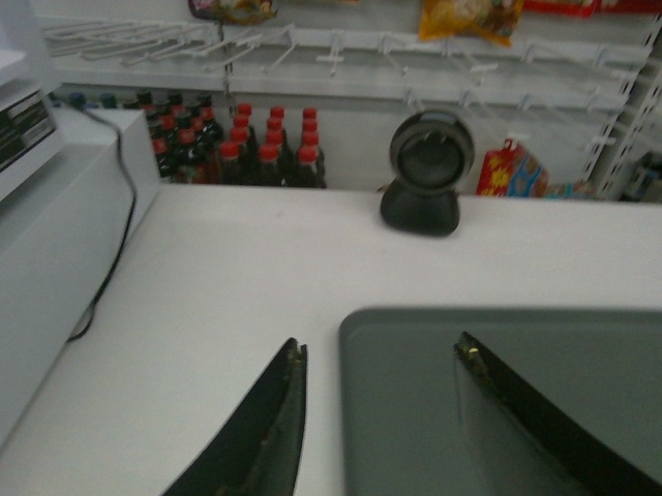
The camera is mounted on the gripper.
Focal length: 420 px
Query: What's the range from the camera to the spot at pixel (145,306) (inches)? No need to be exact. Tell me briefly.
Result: The distance from the camera to the spot at pixel (145,306) is 16in.
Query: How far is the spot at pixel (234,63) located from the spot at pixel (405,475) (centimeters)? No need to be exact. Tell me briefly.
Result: From the spot at pixel (234,63) to the spot at pixel (405,475) it is 82cm.
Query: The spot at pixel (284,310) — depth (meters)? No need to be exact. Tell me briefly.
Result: The depth of the spot at pixel (284,310) is 0.42m.
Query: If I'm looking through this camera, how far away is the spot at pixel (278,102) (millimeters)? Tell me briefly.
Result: The camera is separated from the spot at pixel (278,102) by 899mm.
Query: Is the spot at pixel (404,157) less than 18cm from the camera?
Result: No.
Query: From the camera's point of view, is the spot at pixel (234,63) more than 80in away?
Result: No.
